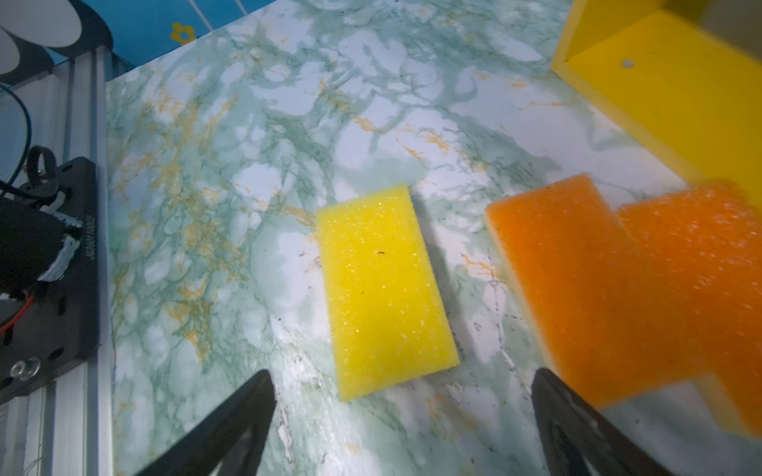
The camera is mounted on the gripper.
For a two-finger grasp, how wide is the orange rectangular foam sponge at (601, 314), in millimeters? Just about 75mm.
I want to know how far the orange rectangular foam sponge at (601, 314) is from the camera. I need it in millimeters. Roughly 149mm.
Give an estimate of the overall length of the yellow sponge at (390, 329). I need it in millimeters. Roughly 116mm at its longest.
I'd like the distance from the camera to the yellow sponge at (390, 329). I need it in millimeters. Around 160mm.
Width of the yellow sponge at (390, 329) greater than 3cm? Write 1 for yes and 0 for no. 1
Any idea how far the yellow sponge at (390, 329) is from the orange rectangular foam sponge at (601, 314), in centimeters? Roughly 11.9cm in a straight line.
